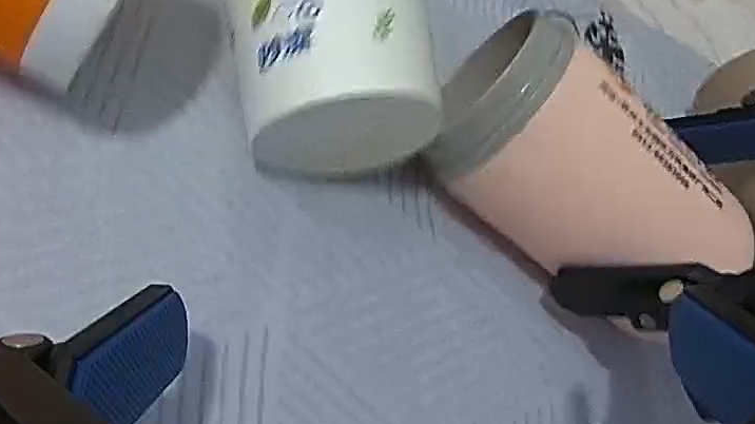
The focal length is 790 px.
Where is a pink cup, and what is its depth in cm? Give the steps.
Pixel: (548, 147)
Edge pixels: (517, 246), (656, 117)
Apparent size = √((656 − 517)² + (246 − 117)²) = 190 px
True size ≈ 5.7 cm
Distance from the camera = focal length × true size ÷ apparent size = 790 × 5.7 ÷ 190 = 23.7 cm
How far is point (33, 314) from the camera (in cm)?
15.8
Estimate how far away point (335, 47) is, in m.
0.194
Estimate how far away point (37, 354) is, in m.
0.097
